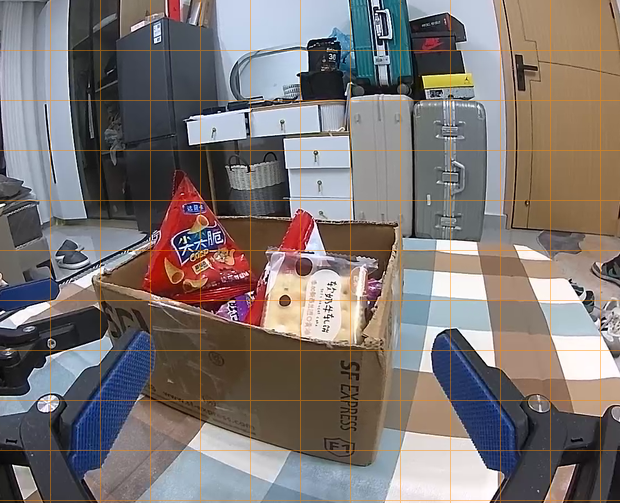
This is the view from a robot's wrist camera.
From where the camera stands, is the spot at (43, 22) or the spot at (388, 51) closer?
The spot at (388, 51)
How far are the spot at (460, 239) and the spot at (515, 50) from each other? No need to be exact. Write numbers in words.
One hundred twenty centimetres
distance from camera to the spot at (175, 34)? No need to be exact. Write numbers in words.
One hundred sixty-seven centimetres
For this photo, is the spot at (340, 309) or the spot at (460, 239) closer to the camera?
The spot at (340, 309)
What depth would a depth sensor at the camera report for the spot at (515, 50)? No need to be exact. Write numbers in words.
One hundred forty-four centimetres
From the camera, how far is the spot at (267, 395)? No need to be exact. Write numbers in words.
Seventeen centimetres
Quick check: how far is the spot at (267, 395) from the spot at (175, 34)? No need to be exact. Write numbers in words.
Two hundred twenty-three centimetres
